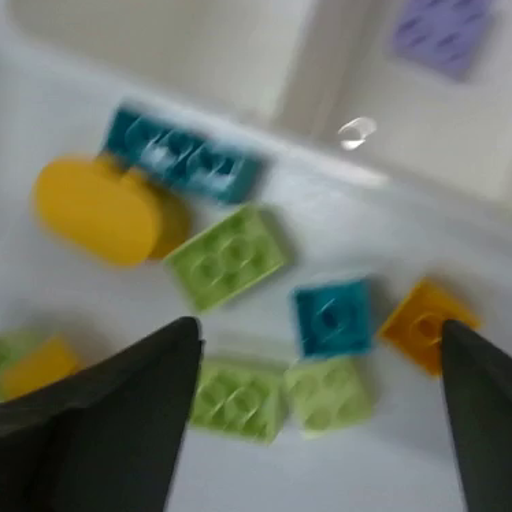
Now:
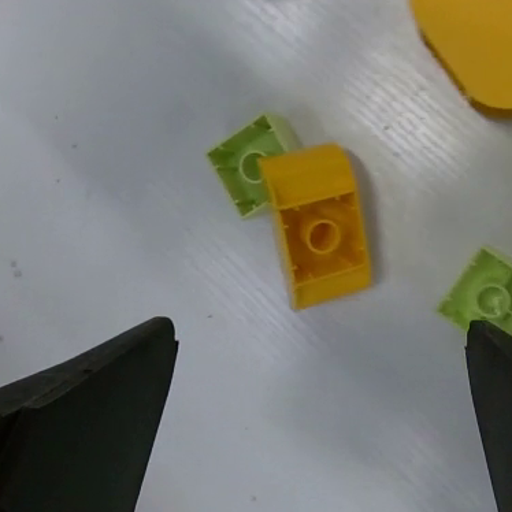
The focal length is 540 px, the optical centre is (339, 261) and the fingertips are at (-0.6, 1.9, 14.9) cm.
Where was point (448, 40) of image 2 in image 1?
[78, 233]
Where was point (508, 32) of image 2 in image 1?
[105, 223]
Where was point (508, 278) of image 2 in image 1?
[217, 373]
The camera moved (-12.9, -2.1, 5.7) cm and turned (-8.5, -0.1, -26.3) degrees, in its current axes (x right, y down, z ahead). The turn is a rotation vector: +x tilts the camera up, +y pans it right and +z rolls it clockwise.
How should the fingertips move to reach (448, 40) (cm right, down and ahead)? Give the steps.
Match in image 1: (78, 233)
Lens distortion: small
Corrected for the turn = (78, 233) rotated by (8.5, 0.1, 26.3) degrees = (129, 37)
Disparity in x = 129 - 448 = -319 px
Pixels from centre = 129 - 339 = -210 px
Depth = (focal length * move right - pixels from centre * move ahead) / disparity = (540 * (-12.9) - (-210) * 5.7) / (-319) = (-6966 - (-1197)) / (-319) = -5769 / (-319) = 18.1 cm
Right of the camera = (x - centre x) * depth / focal length = (448 - 339) * 18.1 / 540 = 3.7 cm
Down from the camera = (y - centre y) * depth / focal length = (40 - 261) * 18.1 / 540 = -7.4 cm
From the fingertips = (right, down, depth) - fingertips = (3.7, -7.4, 18.1) - (-0.6, 1.9, 14.9) = (4.3, -9.3, 3.2) cm
Between the fingers? no
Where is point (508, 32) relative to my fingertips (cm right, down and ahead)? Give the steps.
Match in image 1: (105, 223)
Lens distortion: small
Corrected for the turn = (105, 223) rotated by (8.5, 0.1, 26.3) degrees = (159, 40)
Disparity in x = 159 - 508 = -349 px
Pixels from centre = 159 - 339 = -180 px
Depth = (focal length * move right - pixels from centre * move ahead) / disparity = (540 * (-12.9) - (-180) * 5.7) / (-349) = (-6966 - (-1026)) / (-349) = -5940 / (-349) = 17.0 cm
Right of the camera = (x - centre x) * depth / focal length = (508 - 339) * 17.0 / 540 = 5.3 cm
Down from the camera = (y - centre y) * depth / focal length = (32 - 261) * 17.0 / 540 = -7.2 cm
From the fingertips = (right, down, depth) - fingertips = (5.3, -7.2, 17.0) - (-0.6, 1.9, 14.9) = (5.9, -9.1, 2.1) cm
Between the fingers? no
